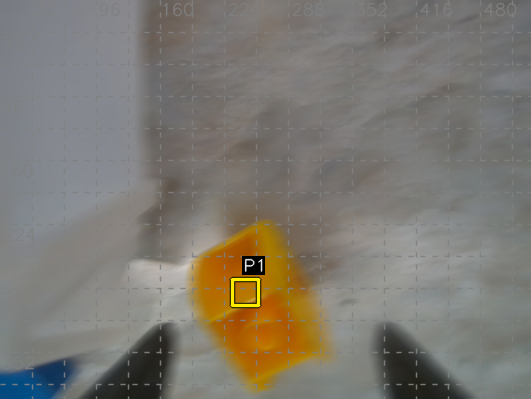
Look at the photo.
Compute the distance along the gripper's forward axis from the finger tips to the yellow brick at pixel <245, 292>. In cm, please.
0.7
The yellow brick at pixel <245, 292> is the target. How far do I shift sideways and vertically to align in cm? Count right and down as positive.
(-1.0, -1.5)
